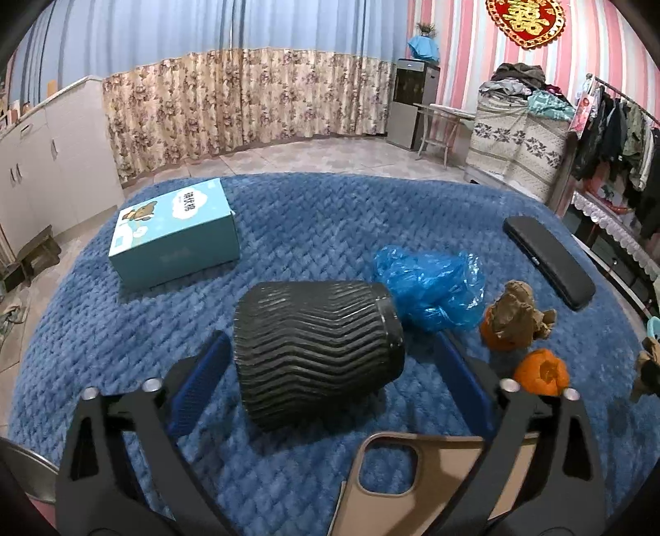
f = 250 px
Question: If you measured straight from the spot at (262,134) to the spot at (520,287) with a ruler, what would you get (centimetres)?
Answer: around 239.8 centimetres

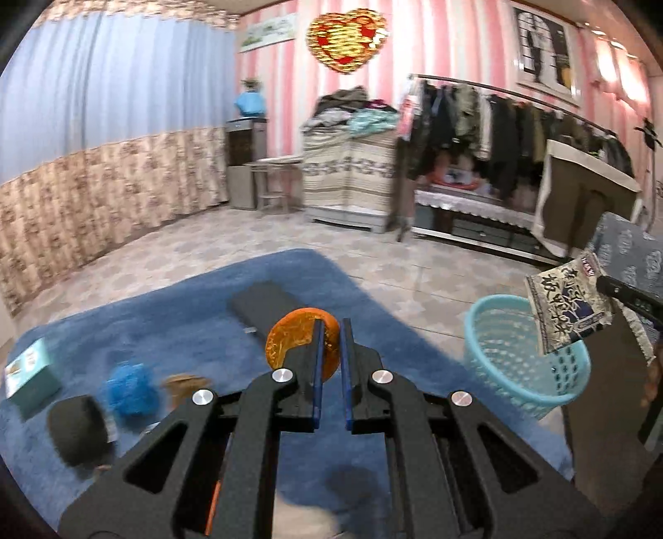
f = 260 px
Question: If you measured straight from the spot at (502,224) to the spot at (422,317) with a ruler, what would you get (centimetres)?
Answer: around 124.3 centimetres

